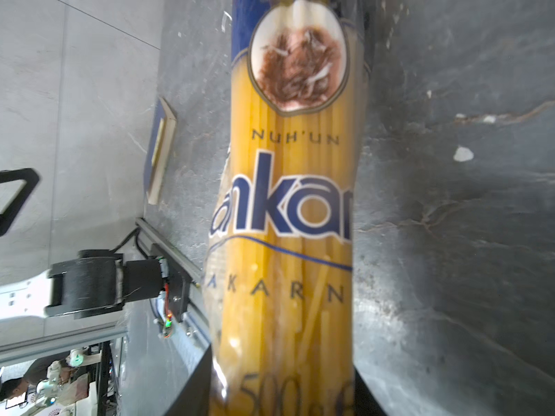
Q1. camera to the surface at <7, 19> distance pls
A1. 467 millimeters

Q2. Work out how far the surface at <48, 129> is from the camera's viewpoint.
A2. 529 millimeters

Q3. If I'm looking through this camera, how far away is the surface at <450, 236>?
A3. 117 millimeters

Q4. What distance separates the surface at <186, 118> from the camera?
A4. 403 millimeters

